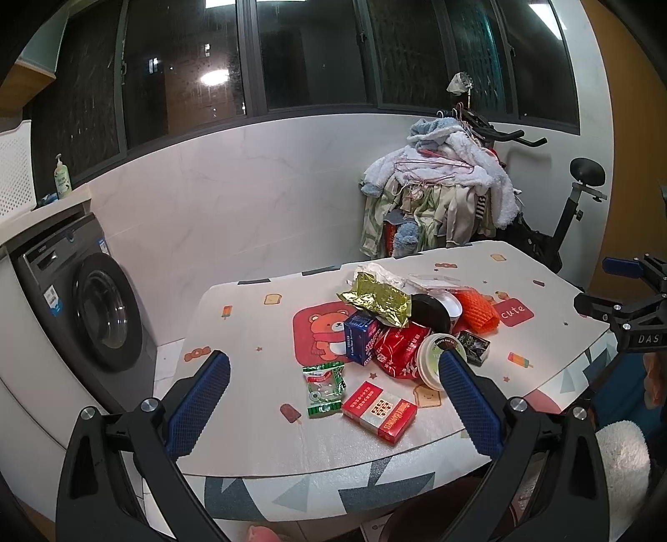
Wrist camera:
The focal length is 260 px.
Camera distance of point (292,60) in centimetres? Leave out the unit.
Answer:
103.8
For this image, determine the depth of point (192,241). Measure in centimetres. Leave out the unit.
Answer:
109.3
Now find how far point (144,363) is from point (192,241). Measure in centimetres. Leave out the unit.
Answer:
66.4
